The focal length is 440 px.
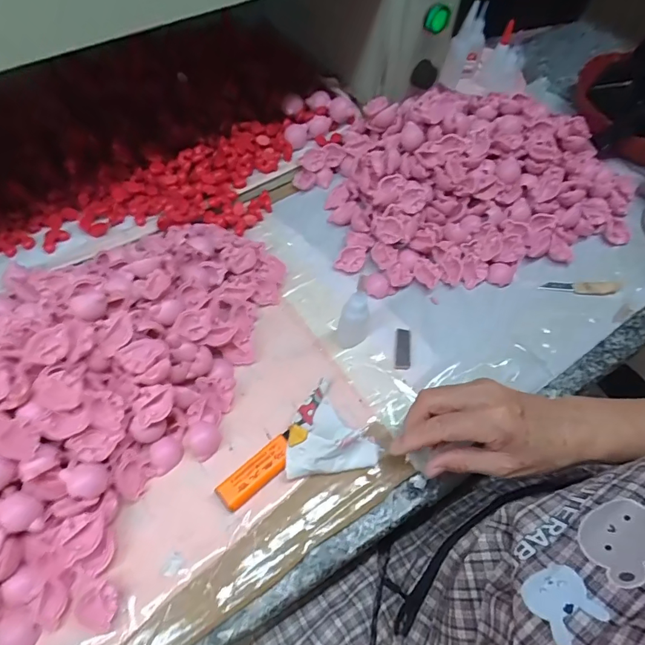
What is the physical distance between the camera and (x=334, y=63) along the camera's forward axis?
0.618m

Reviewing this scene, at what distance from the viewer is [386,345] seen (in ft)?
1.426

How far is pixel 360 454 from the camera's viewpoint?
37.1 centimetres

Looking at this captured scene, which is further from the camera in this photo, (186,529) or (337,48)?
(337,48)

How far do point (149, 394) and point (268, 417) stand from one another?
10.7 cm

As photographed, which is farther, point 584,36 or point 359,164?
point 584,36

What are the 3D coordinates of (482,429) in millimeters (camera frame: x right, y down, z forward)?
(114, 76, 312)

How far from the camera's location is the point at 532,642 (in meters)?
0.223

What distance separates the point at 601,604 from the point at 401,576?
233 millimetres

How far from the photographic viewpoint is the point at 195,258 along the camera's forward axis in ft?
1.497

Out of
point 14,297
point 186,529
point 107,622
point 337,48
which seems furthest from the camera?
point 337,48

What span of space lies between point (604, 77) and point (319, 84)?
0.473m

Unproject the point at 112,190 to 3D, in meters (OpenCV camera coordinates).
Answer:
(-0.242, -0.152, 0.504)

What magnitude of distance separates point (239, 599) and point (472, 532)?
20.9 centimetres

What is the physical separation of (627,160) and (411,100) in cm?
31.6

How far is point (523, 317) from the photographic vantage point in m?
0.469

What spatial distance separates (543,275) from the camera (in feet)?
1.617

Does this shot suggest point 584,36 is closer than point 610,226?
No

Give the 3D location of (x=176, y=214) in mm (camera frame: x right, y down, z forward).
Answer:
(-164, -121, 491)

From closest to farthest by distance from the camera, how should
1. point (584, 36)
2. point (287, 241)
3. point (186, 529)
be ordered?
point (186, 529), point (287, 241), point (584, 36)

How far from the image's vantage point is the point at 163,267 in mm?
418

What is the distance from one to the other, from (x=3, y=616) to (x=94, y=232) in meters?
0.355

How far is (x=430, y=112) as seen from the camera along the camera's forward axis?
1.700ft
